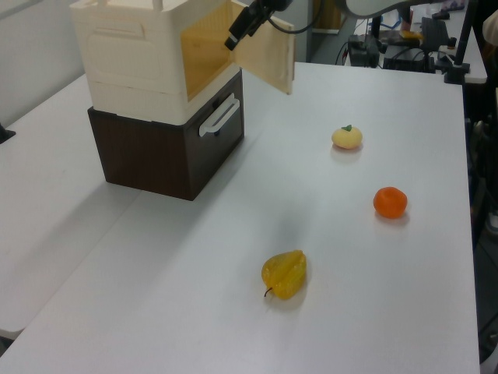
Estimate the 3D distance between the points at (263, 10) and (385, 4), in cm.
23.3
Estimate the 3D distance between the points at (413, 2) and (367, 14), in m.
0.073
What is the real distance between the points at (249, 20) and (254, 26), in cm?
4.1
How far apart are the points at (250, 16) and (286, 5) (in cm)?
7.4
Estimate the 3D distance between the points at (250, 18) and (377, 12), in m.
0.228
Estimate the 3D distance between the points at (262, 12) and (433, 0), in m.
0.302
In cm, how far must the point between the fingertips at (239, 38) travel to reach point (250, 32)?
4.0
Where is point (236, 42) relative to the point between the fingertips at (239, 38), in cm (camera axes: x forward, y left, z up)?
-4.7, 0.4, -2.2
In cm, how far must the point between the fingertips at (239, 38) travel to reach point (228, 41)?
5.5
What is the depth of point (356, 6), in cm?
75.2
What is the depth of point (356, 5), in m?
0.751
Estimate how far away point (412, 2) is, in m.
0.758
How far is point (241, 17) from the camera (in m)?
0.872
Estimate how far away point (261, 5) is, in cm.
87.5
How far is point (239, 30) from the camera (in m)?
0.904
